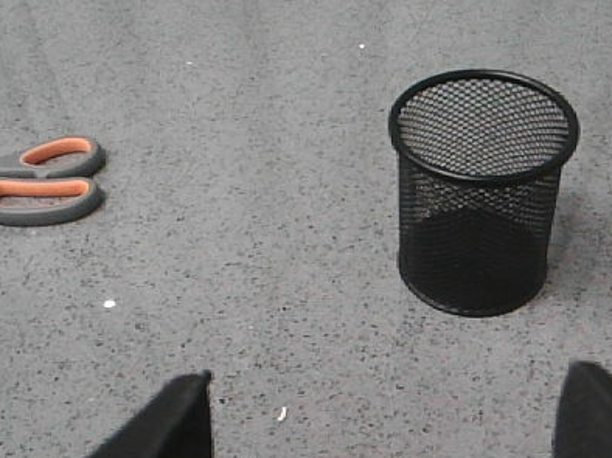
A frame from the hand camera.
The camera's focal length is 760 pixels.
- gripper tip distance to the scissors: 42.0 cm
